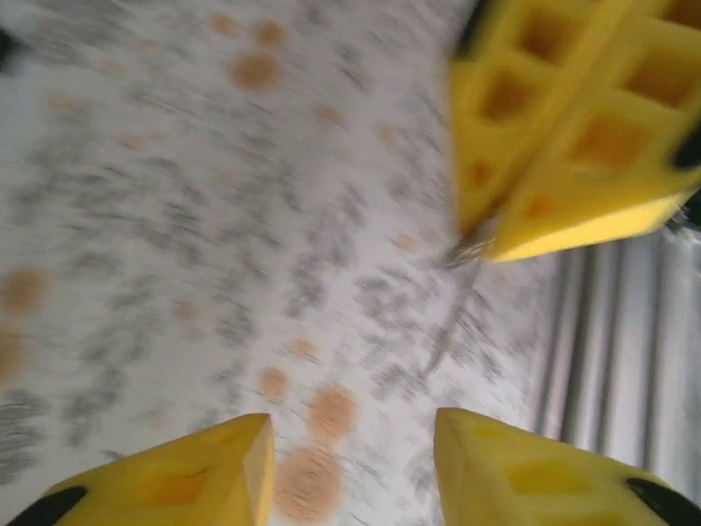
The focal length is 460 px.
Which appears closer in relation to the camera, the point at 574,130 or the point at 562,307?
the point at 574,130

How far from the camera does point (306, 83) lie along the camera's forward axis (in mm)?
354

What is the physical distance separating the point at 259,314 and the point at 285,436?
0.074 meters

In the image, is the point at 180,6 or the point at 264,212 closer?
the point at 264,212

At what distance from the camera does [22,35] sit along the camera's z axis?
1.117 feet

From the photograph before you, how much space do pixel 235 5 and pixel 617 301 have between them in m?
0.372

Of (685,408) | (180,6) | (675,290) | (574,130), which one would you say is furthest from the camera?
(180,6)

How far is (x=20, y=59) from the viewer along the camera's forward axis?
0.332 metres

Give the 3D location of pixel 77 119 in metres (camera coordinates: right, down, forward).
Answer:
(-0.193, -0.101, 0.319)

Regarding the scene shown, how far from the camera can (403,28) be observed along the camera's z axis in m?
0.387

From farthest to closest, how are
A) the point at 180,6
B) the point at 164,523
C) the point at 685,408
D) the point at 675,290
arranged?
the point at 180,6 → the point at 675,290 → the point at 685,408 → the point at 164,523

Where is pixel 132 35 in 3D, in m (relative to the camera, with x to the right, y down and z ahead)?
(-0.169, -0.176, 0.352)

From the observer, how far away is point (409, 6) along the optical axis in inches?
15.65

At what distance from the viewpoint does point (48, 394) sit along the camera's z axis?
252 mm

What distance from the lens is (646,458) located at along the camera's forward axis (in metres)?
0.278

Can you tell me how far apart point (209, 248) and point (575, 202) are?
0.252 meters

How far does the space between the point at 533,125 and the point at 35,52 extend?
1.286 ft

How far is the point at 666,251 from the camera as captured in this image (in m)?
0.333

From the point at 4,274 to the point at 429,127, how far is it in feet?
0.991

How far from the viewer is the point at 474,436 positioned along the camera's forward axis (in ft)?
0.254

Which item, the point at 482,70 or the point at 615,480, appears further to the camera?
the point at 482,70

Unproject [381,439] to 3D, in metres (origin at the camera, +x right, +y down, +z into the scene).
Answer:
(0.018, 0.102, 0.264)

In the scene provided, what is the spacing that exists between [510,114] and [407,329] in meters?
0.212
